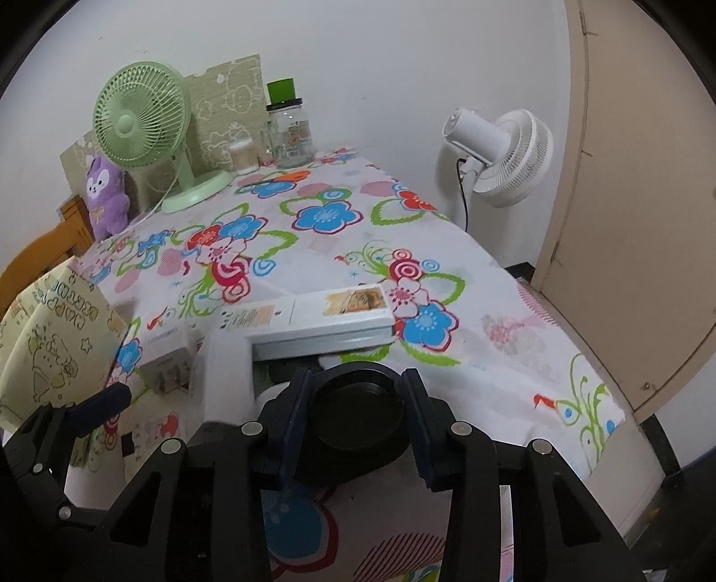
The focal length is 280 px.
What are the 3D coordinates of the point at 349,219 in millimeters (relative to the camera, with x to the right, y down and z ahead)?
(-7, -97, 296)

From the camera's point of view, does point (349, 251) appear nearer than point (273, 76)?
Yes

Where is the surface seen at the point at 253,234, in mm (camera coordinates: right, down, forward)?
(-119, -84, 299)

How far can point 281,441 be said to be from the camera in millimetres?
73

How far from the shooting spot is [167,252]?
30.8cm

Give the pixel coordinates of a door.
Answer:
[636, 224]

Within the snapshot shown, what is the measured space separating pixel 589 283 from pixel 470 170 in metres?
0.769

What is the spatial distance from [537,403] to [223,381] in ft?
0.551

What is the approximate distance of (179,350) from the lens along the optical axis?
147 millimetres

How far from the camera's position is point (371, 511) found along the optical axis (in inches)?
4.08

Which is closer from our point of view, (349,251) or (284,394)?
(284,394)

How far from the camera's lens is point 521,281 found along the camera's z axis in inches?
47.73

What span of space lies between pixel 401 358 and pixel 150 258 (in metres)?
0.361

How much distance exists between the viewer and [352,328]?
0.157m

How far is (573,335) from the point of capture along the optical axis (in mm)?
959

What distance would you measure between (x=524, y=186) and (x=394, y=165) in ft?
1.171

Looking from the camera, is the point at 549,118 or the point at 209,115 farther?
the point at 549,118

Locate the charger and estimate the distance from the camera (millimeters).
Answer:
(224, 376), 123 millimeters

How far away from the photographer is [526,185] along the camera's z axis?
48.6 cm

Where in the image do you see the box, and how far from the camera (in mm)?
(313,323), 158 mm

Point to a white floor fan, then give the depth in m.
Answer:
(501,157), 0.523 m
